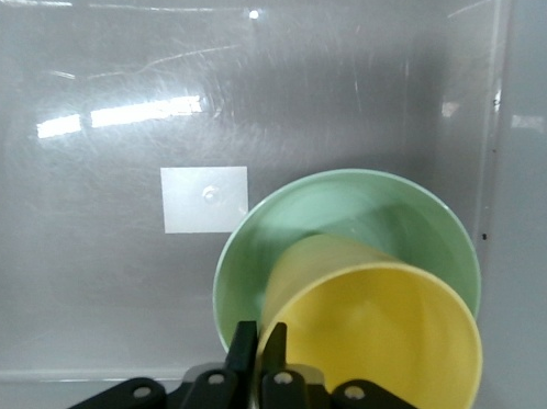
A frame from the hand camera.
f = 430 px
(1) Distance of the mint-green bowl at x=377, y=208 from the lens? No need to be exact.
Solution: 217 millimeters
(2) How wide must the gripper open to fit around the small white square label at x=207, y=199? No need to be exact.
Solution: 44 millimeters
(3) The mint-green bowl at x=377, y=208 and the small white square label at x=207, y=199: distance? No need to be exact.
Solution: 88 millimeters
